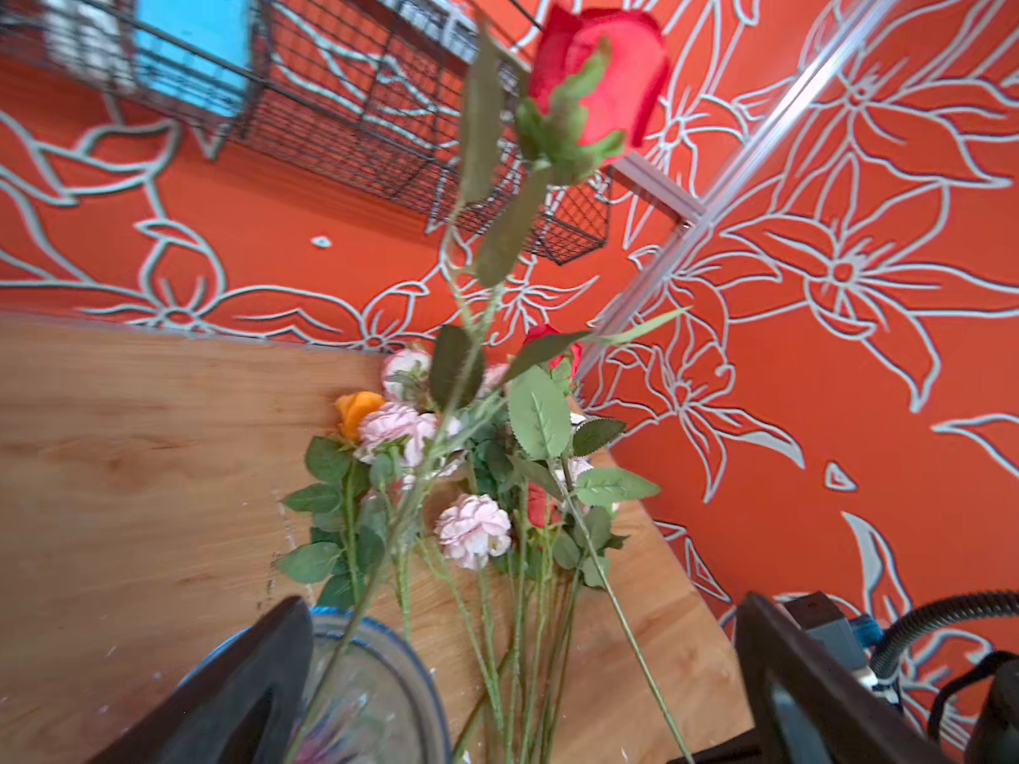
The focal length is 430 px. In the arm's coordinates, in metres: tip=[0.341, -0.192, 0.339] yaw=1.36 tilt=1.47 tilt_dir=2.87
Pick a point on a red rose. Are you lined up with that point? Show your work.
Red rose: pixel (601, 72)
Going straight down, the gripper lands: below the image
Gap right in the image ≈ -0.024 m
Gap up in the image ≈ 0.130 m
Image right, in the arm's axes = (cos(yaw), sin(yaw)) = (cos(1.36), sin(1.36)) = (0.209, 0.978)
Image up, in the arm's axes = (-sin(yaw), cos(yaw)) = (-0.978, 0.209)
Move = gap right × image right + gap up × image up = -0.024 × (0.209, 0.978) + 0.130 × (-0.978, 0.209) = (-0.132, 0.004) m
Goal = tip + move = (0.341, -0.192) + (-0.132, 0.004) = (0.209, -0.188) m
Length of the move = √((-0.132)² + 0.004²) = 0.132 m
Lined up (within 0.02 m)? 0.132 ≥ 0.02, so no
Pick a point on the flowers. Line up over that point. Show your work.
Flowers: pixel (467, 526)
Going straight down, the gripper lands: below the image
Gap right in the image ≈ 0.102 m
Gap up in the image ≈ 0.236 m
Image right, in the arm's axes = (cos(yaw), sin(yaw)) = (cos(1.36), sin(1.36)) = (0.209, 0.978)
Image up, in the arm's axes = (-sin(yaw), cos(yaw)) = (-0.978, 0.209)
Move = gap right × image right + gap up × image up = 0.102 × (0.209, 0.978) + 0.236 × (-0.978, 0.209) = (-0.209, 0.149) m
Goal = tip + move = (0.341, -0.192) + (-0.209, 0.149) = (0.132, -0.043) m
Length of the move = √((-0.209)² + 0.149²) = 0.257 m
Lined up before the move (within 0.02 m)? 0.257 ≥ 0.02, so no
